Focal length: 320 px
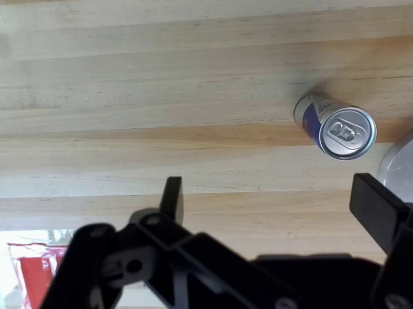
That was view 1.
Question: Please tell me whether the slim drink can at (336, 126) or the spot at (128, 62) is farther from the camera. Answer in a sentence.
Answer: Ranking the slim drink can at (336, 126) and the spot at (128, 62) by depth, the farther comes out as the spot at (128, 62).

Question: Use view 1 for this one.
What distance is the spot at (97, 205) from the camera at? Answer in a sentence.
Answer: The z-distance from the camera to the spot at (97, 205) is 49.5 centimeters.

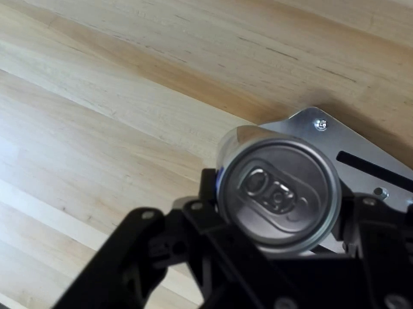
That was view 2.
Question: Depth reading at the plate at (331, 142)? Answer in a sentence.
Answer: The distance between the lens and the plate at (331, 142) is 35.1 centimeters.

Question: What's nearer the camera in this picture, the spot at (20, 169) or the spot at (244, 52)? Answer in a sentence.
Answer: Of the spot at (244, 52) and the spot at (20, 169), the one nearer the lens is the spot at (244, 52).

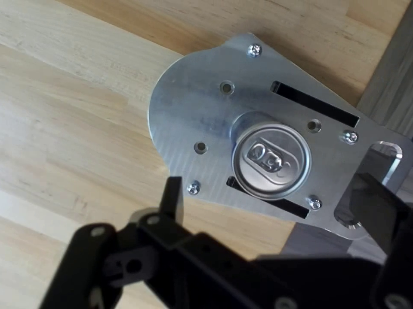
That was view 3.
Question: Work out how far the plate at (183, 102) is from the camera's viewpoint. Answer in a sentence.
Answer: From the lens, the plate at (183, 102) is about 33.3 centimeters away.

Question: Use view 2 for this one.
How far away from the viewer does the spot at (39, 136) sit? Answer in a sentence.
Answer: The image puts the spot at (39, 136) at a depth of 46.5 centimeters.

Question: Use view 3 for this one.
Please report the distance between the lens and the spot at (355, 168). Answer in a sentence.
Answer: The estimated depth of the spot at (355, 168) from the camera is 34.4 centimeters.

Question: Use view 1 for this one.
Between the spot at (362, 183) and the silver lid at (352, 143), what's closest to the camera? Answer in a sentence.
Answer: The spot at (362, 183) and the silver lid at (352, 143) differ in depth, and the closer of them is the spot at (362, 183).

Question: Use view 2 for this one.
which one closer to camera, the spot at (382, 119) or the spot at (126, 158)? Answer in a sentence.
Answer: Looking at the spot at (382, 119) and the spot at (126, 158), what sits nearer the lens is the spot at (382, 119).

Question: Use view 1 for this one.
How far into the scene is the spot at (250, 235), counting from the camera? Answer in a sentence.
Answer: The camera is separated from the spot at (250, 235) by 49.0 centimeters.

